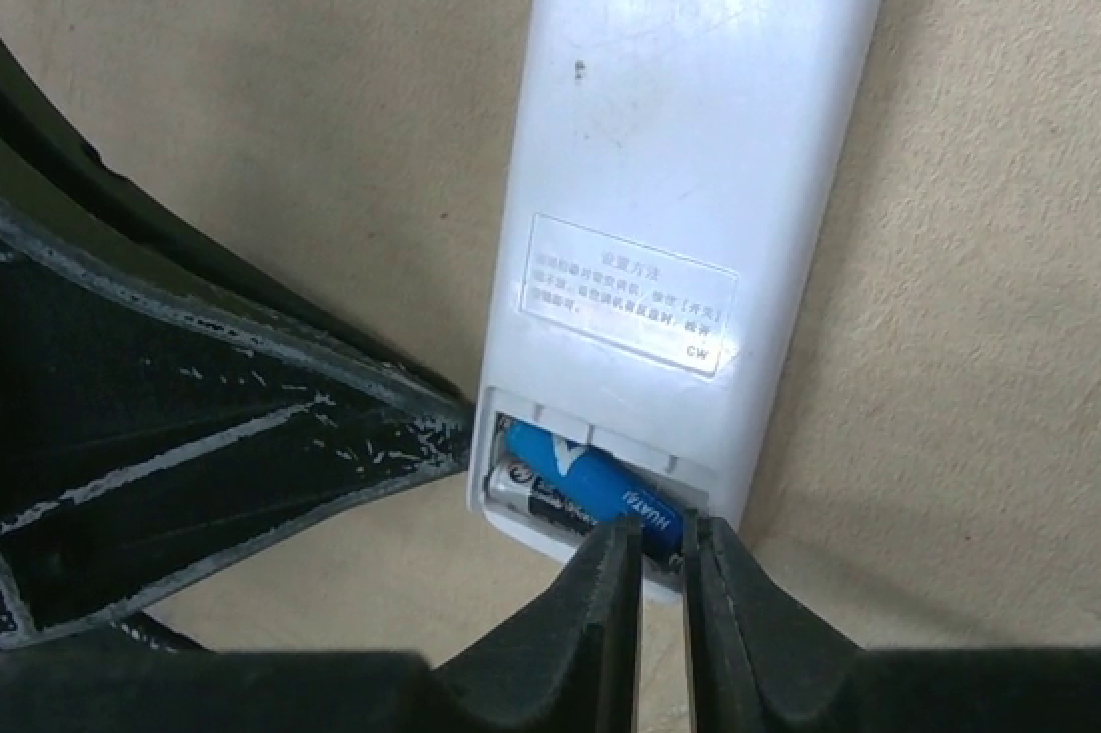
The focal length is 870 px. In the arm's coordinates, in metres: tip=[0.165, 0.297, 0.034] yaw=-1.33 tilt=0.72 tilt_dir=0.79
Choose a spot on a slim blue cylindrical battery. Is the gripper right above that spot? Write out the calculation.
Slim blue cylindrical battery: at (580, 470)
Going straight down, the gripper lands at: (667, 524)
Error right in the image ≈ -0.017 m
Error up in the image ≈ 0.007 m
Image right, in the arm's axes = (cos(yaw), sin(yaw)) = (cos(-1.33), sin(-1.33)) = (0.238, -0.971)
Image up, in the arm's axes = (-sin(yaw), cos(yaw)) = (0.971, 0.238)
Move = error right * image right + error up * image up = -0.017 * (0.238, -0.971) + 0.007 * (0.971, 0.238) = (0.003, 0.018) m
New position = tip + move = (0.165, 0.297) + (0.003, 0.018) = (0.168, 0.315) m
Length of the move = sqrt(0.003^2 + 0.018^2) = 0.018 m
Lined up (within 0.02 m)? 0.018 < 0.02, so yes
